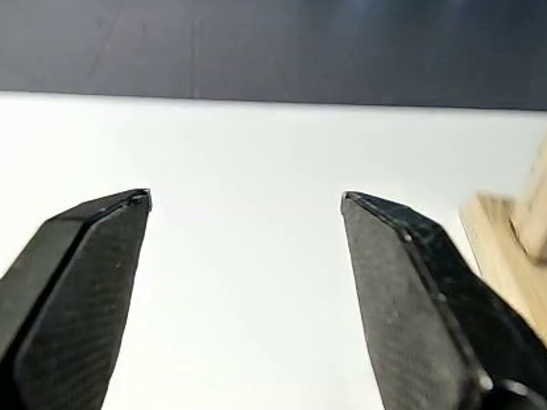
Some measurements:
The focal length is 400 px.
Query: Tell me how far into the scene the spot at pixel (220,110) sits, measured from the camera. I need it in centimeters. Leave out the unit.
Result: 38.3
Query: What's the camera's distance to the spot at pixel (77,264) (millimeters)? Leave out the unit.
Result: 64
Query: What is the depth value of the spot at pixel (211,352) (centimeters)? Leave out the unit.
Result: 21.0
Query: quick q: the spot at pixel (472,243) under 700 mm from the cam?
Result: yes
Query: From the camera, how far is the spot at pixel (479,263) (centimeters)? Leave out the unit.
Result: 28.1
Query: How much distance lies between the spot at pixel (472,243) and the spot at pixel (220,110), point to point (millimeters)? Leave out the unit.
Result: 244
